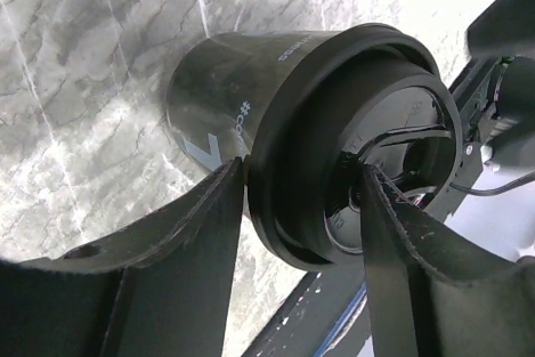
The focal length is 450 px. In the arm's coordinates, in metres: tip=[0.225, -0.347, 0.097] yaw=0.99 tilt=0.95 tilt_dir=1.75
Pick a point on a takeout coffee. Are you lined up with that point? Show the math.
Takeout coffee: at (298, 106)
Going straight down, the gripper lands at: (301, 173)
Gap right in the image ≈ -0.009 m
Gap up in the image ≈ 0.026 m
Image right, in the arm's axes = (cos(yaw), sin(yaw)) = (cos(0.99), sin(0.99)) = (0.549, 0.836)
Image up, in the arm's axes = (-sin(yaw), cos(yaw)) = (-0.836, 0.549)
Move = gap right * image right + gap up * image up = -0.009 * (0.549, 0.836) + 0.026 * (-0.836, 0.549) = (-0.027, 0.007) m
New position = tip + move = (0.225, -0.347) + (-0.027, 0.007) = (0.198, -0.340) m
Distance to move = sqrt((-0.027)^2 + 0.007^2) = 0.028 m
Lined up (within 0.02 m)? 0.028 >= 0.02, so no
